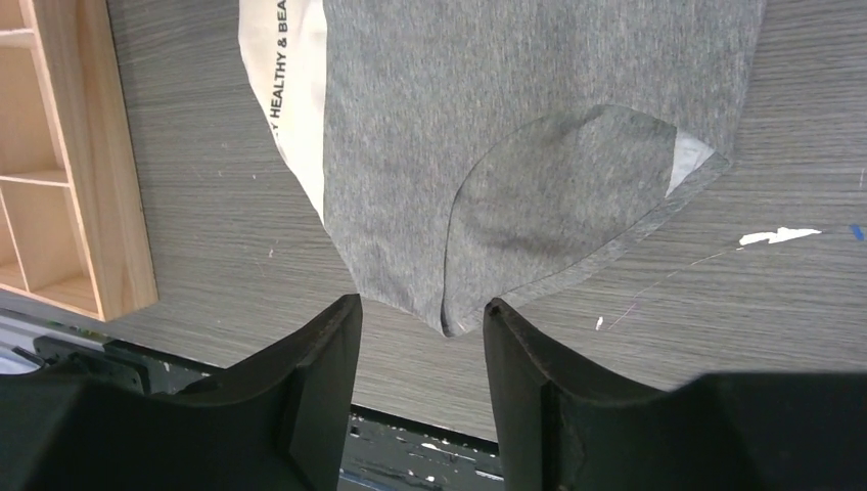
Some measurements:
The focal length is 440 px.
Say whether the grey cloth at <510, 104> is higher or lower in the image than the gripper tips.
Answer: higher
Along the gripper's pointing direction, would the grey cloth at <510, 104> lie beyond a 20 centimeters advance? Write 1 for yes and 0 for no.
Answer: 0
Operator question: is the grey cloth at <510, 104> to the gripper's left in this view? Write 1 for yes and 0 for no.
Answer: 0
